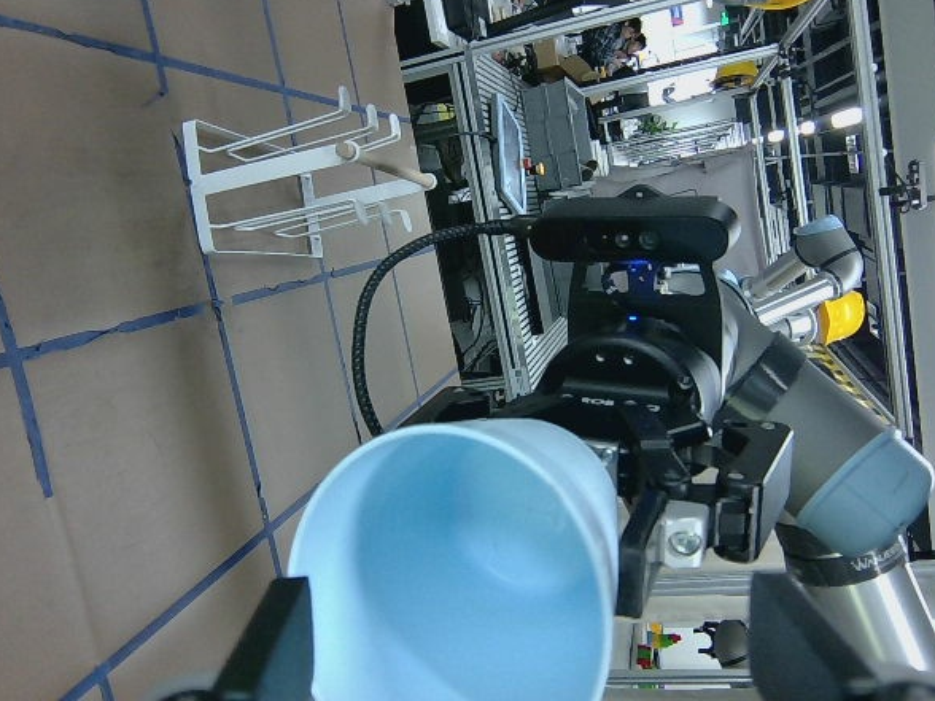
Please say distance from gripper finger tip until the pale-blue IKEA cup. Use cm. 6.7
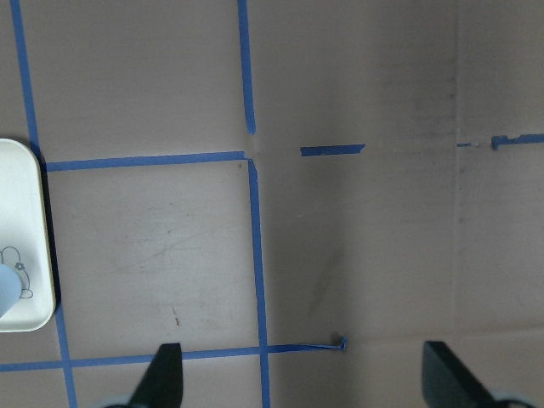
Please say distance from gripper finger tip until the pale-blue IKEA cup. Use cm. 42.4
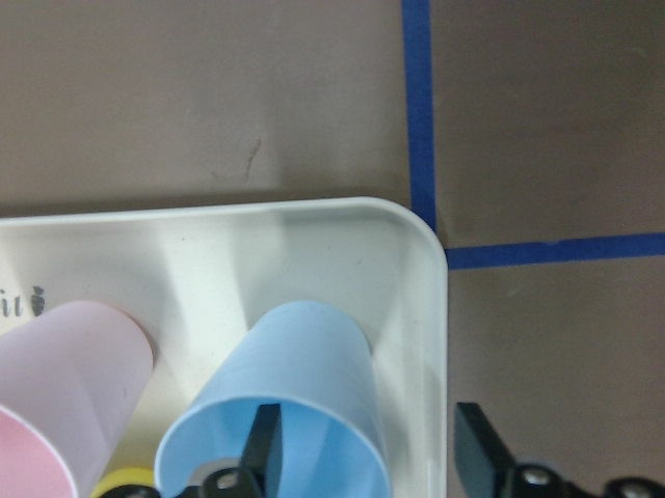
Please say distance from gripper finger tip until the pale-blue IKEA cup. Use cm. 3.2
